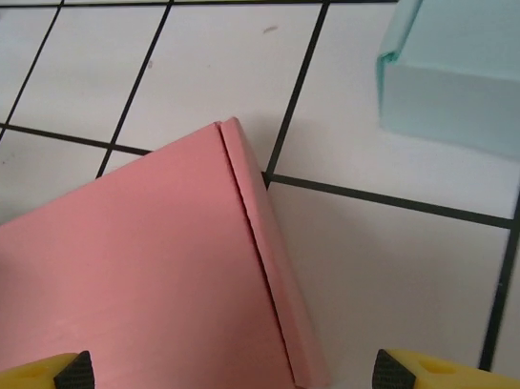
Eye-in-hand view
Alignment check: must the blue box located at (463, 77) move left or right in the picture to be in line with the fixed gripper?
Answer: Left.
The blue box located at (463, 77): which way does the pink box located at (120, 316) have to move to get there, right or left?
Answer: Right.
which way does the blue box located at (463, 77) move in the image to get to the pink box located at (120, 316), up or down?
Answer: Down.
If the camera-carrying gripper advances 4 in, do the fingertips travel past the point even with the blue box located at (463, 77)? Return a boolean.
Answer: True
